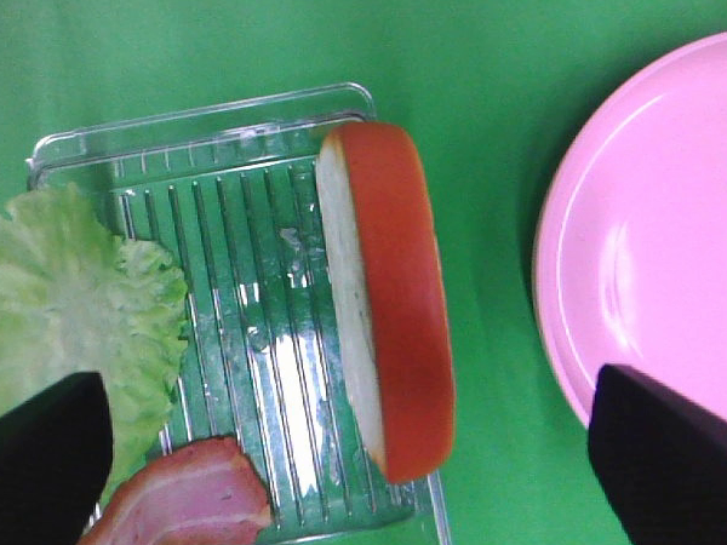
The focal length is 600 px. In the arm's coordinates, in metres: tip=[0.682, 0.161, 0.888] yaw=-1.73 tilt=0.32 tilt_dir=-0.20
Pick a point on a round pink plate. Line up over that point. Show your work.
Round pink plate: pixel (636, 270)
Spot straight below the gripper: (339, 309)
Error right in the picture ≈ 0.132 m
Error up in the picture ≈ 0.020 m
Picture right, in the arm's axes = (cos(yaw), sin(yaw)) = (cos(-1.73), sin(-1.73)) = (-0.159, -0.987)
Picture up, in the arm's axes = (-sin(yaw), cos(yaw)) = (0.987, -0.159)
Move = error right × picture right + error up × picture up = 0.132 × (-0.159, -0.987) + 0.020 × (0.987, -0.159) = (-0.001, -0.133) m
New position = tip + move = (0.682, 0.161) + (-0.001, -0.133) = (0.681, 0.028) m
Distance to move = √((-0.001)² + (-0.133)²) = 0.133 m
Already lined up (within 0.02 m)? 0.133 ≥ 0.02, so no
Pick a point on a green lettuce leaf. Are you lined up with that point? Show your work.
Green lettuce leaf: pixel (68, 297)
Spot straight below the gripper: (339, 309)
Error right in the picture ≈ -0.104 m
Error up in the picture ≈ 0.009 m
Picture right, in the arm's axes = (cos(yaw), sin(yaw)) = (cos(-1.73), sin(-1.73)) = (-0.159, -0.987)
Picture up, in the arm's axes = (-sin(yaw), cos(yaw)) = (0.987, -0.159)
Move = error right × picture right + error up × picture up = -0.104 × (-0.159, -0.987) + 0.009 × (0.987, -0.159) = (0.025, 0.101) m
New position = tip + move = (0.682, 0.161) + (0.025, 0.101) = (0.707, 0.262) m
Distance to move = √(0.025² + 0.101²) = 0.104 m
Lined up (within 0.02 m)? 0.104 ≥ 0.02, so no
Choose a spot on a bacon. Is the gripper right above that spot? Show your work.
Bacon: pixel (200, 497)
Spot straight below the gripper: (339, 309)
Error right in the picture ≈ -0.061 m
Error up in the picture ≈ -0.085 m
Picture right, in the arm's axes = (cos(yaw), sin(yaw)) = (cos(-1.73), sin(-1.73)) = (-0.159, -0.987)
Picture up, in the arm's axes = (-sin(yaw), cos(yaw)) = (0.987, -0.159)
Move = error right × picture right + error up × picture up = -0.061 × (-0.159, -0.987) + (-0.085) × (0.987, -0.159) = (-0.074, 0.074) m
New position = tip + move = (0.682, 0.161) + (-0.074, 0.074) = (0.608, 0.235) m
Distance to move = √((-0.074)² + 0.074²) = 0.105 m
Lined up (within 0.02 m)? 0.105 ≥ 0.02, so no
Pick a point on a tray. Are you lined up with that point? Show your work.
Tray: pixel (213, 182)
Spot straight below the gripper: (339, 309)
Error right in the picture ≈ -0.059 m
Error up in the picture ≈ 0.057 m
Picture right, in the arm's axes = (cos(yaw), sin(yaw)) = (cos(-1.73), sin(-1.73)) = (-0.159, -0.987)
Picture up, in the arm's axes = (-sin(yaw), cos(yaw)) = (0.987, -0.159)
Move = error right × picture right + error up × picture up = -0.059 × (-0.159, -0.987) + 0.057 × (0.987, -0.159) = (0.066, 0.049) m
New position = tip + move = (0.682, 0.161) + (0.066, 0.049) = (0.748, 0.210) m
Distance to move = √(0.066² + 0.049²) = 0.082 m
Lined up (within 0.02 m)? 0.082 ≥ 0.02, so no
